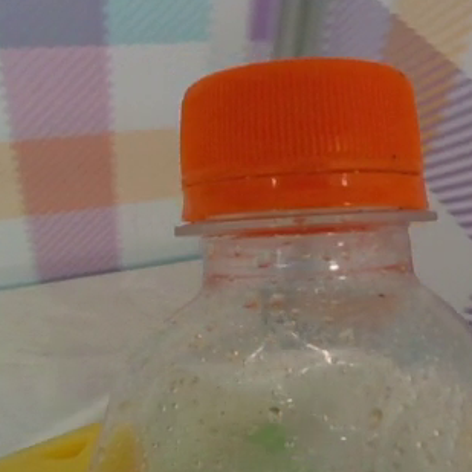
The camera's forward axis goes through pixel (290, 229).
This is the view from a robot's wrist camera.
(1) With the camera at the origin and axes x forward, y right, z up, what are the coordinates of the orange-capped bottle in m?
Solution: (0.066, 0.001, -0.022)
